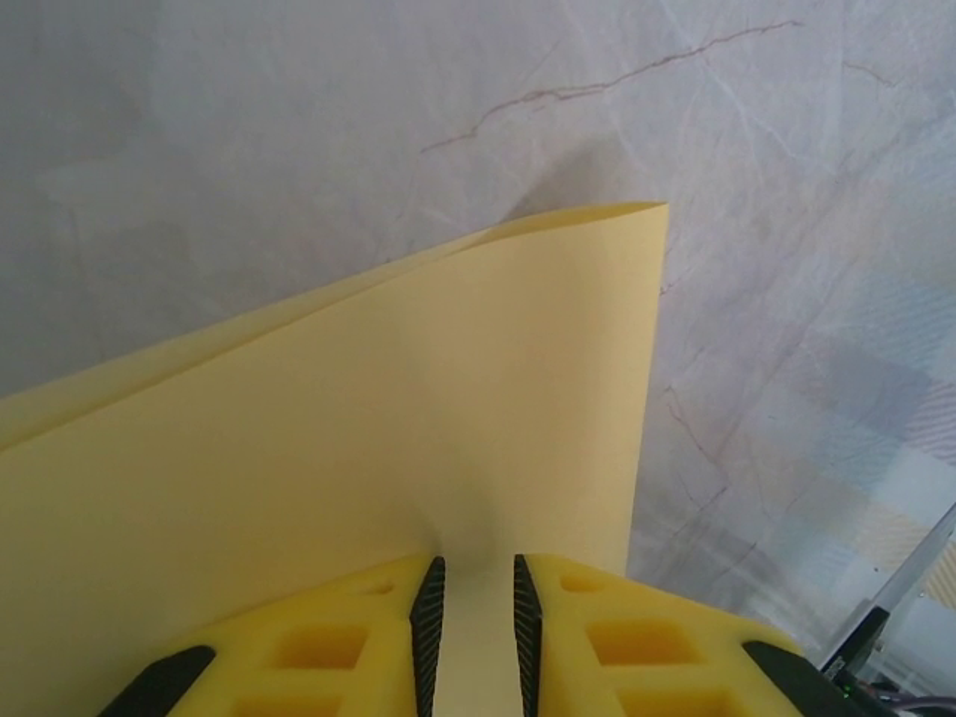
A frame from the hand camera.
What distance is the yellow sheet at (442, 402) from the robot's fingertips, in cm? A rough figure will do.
approx. 3 centimetres

